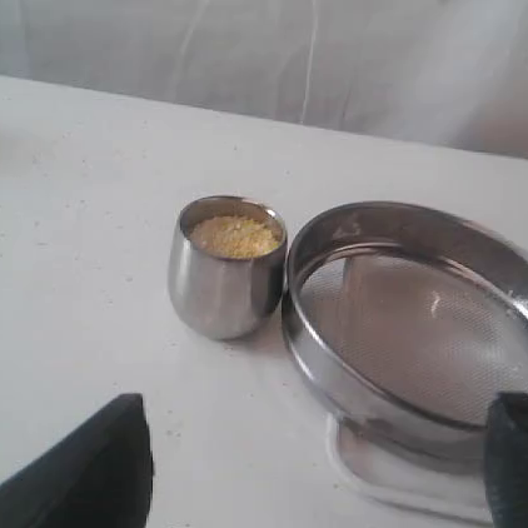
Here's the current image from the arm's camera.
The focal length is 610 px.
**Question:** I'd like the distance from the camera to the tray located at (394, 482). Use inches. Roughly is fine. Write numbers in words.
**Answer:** fourteen inches

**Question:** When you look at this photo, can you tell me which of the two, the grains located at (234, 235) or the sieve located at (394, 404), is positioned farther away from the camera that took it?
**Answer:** the grains

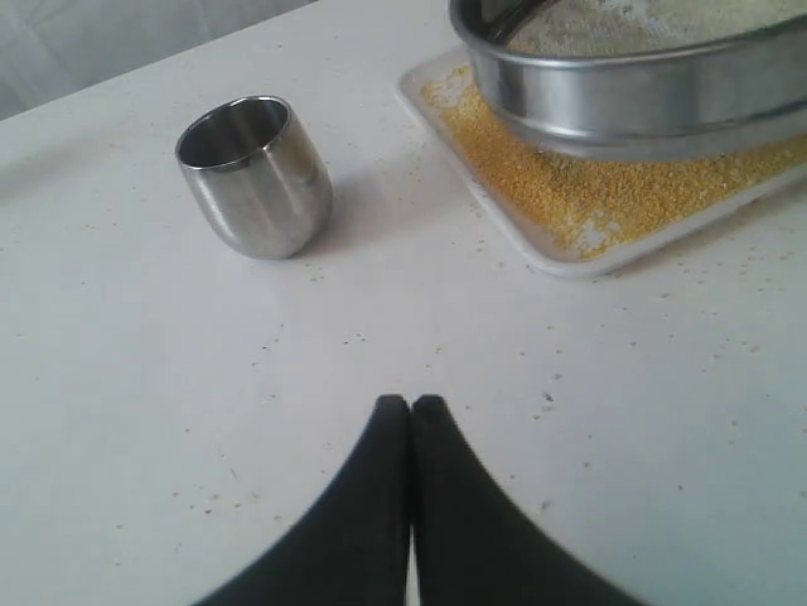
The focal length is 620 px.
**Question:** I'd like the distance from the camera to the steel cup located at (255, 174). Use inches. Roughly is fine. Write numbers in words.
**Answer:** thirteen inches

